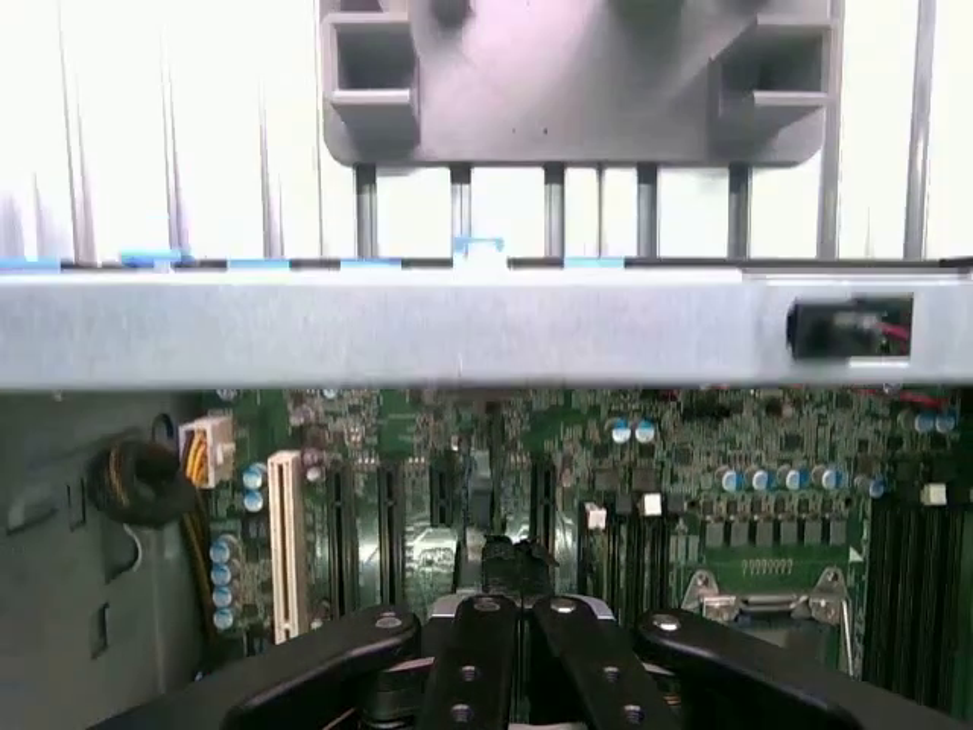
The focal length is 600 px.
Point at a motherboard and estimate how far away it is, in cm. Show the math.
Location: (718, 502)
Edge pixels: (208, 509), (869, 532)
Apparent size = √((869 - 208)² + (532 - 509)²) = 661 px
Physical size ≈ 27.5 cm
Depth = focal length × physical size / apparent size = 600 × 27.5 / 661 = 25.0 cm
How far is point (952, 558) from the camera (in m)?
0.249
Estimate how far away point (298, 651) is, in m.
0.092
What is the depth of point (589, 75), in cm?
24.6
